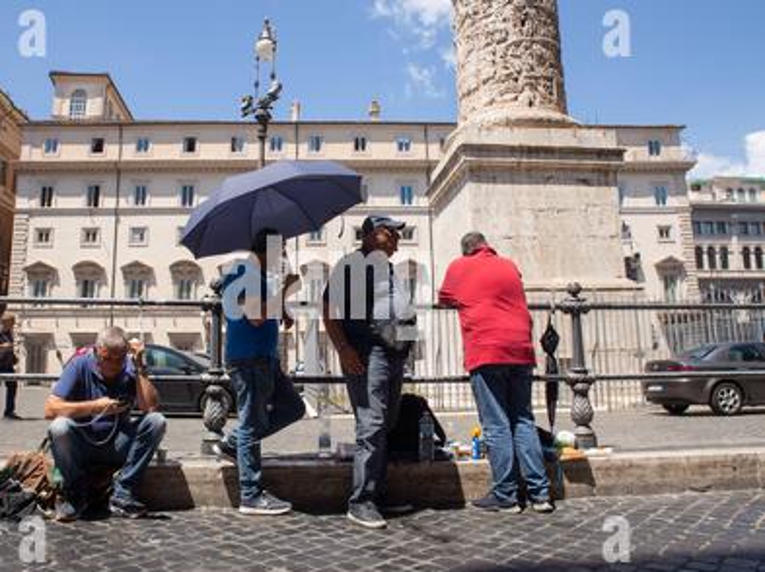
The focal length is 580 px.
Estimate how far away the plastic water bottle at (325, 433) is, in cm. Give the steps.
Edge pixels: (325, 410), (325, 456)
Actual size ~ 37.6 cm
Size in the image = 456 - 410 = 46 px
Depth = focal length * actual size / size in the image = 580 * 37.6 / 46 = 474.1 cm
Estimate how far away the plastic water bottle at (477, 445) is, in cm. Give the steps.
Edge pixels: (478, 427), (478, 459)
Actual size ~ 25.0 cm
Size in the image = 459 - 427 = 32 px
Depth = focal length * actual size / size in the image = 580 * 25.0 / 32 = 453.1 cm
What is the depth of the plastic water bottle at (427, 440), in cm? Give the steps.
Edge pixels: (427, 414), (427, 461)
Actual size ~ 35.0 cm
Size in the image = 461 - 414 = 47 px
Depth = focal length * actual size / size in the image = 580 * 35.0 / 47 = 431.9 cm
